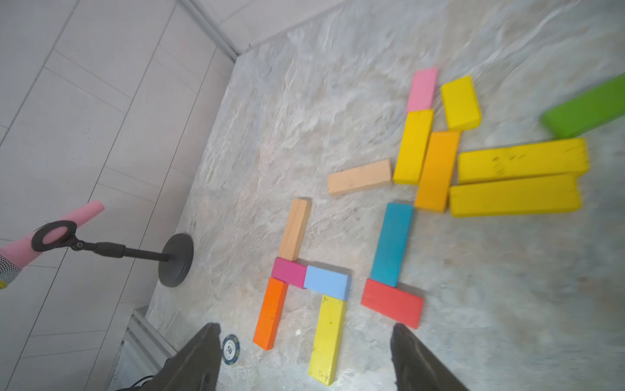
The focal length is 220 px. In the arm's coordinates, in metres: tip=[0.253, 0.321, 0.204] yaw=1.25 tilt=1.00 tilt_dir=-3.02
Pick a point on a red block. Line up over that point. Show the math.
Red block: at (400, 306)
Spot straight below the gripper: (396, 317)
Offset right in the image ~ 0.005 m
Offset up in the image ~ 0.010 m
Image right, in the arm's axes = (cos(yaw), sin(yaw)) = (cos(1.25), sin(1.25)) = (0.315, 0.949)
Image up, in the arm's axes = (-sin(yaw), cos(yaw)) = (-0.949, 0.315)
Move = offset right * image right + offset up * image up = 0.005 * (0.315, 0.949) + 0.010 * (-0.949, 0.315) = (-0.008, 0.008) m
New position = tip + move = (0.253, 0.321) + (-0.008, 0.008) = (0.245, 0.329) m
Length of the move = sqrt((-0.008)**2 + 0.008**2) = 0.011 m
Lined up before the move (within 0.02 m)? 0.011 < 0.02, so yes
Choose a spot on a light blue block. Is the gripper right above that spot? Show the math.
Light blue block: at (398, 217)
Spot straight below the gripper: (396, 317)
Offset right in the image ~ 0.016 m
Offset up in the image ~ 0.100 m
Image right, in the arm's axes = (cos(yaw), sin(yaw)) = (cos(1.25), sin(1.25)) = (0.315, 0.949)
Image up, in the arm's axes = (-sin(yaw), cos(yaw)) = (-0.949, 0.315)
Move = offset right * image right + offset up * image up = 0.016 * (0.315, 0.949) + 0.100 * (-0.949, 0.315) = (-0.090, 0.047) m
New position = tip + move = (0.253, 0.321) + (-0.090, 0.047) = (0.163, 0.368) m
Length of the move = sqrt((-0.090)**2 + 0.047**2) = 0.102 m
Lined up (within 0.02 m)? 0.102 >= 0.02, so no
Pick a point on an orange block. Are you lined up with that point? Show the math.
Orange block: at (433, 193)
Spot straight below the gripper: (396, 317)
Offset right in the image ~ 0.057 m
Offset up in the image ~ 0.120 m
Image right, in the arm's axes = (cos(yaw), sin(yaw)) = (cos(1.25), sin(1.25)) = (0.315, 0.949)
Image up, in the arm's axes = (-sin(yaw), cos(yaw)) = (-0.949, 0.315)
Move = offset right * image right + offset up * image up = 0.057 * (0.315, 0.949) + 0.120 * (-0.949, 0.315) = (-0.096, 0.092) m
New position = tip + move = (0.253, 0.321) + (-0.096, 0.092) = (0.157, 0.413) m
Length of the move = sqrt((-0.096)**2 + 0.092**2) = 0.133 m
Lined up (within 0.02 m)? 0.133 >= 0.02, so no
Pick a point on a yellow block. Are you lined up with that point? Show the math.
Yellow block: at (541, 194)
Spot straight below the gripper: (396, 317)
Offset right in the image ~ 0.139 m
Offset up in the image ~ 0.099 m
Image right, in the arm's axes = (cos(yaw), sin(yaw)) = (cos(1.25), sin(1.25)) = (0.315, 0.949)
Image up, in the arm's axes = (-sin(yaw), cos(yaw)) = (-0.949, 0.315)
Move = offset right * image right + offset up * image up = 0.139 * (0.315, 0.949) + 0.099 * (-0.949, 0.315) = (-0.050, 0.163) m
New position = tip + move = (0.253, 0.321) + (-0.050, 0.163) = (0.203, 0.484) m
Length of the move = sqrt((-0.050)**2 + 0.163**2) = 0.170 m
Lined up (within 0.02 m)? 0.170 >= 0.02, so no
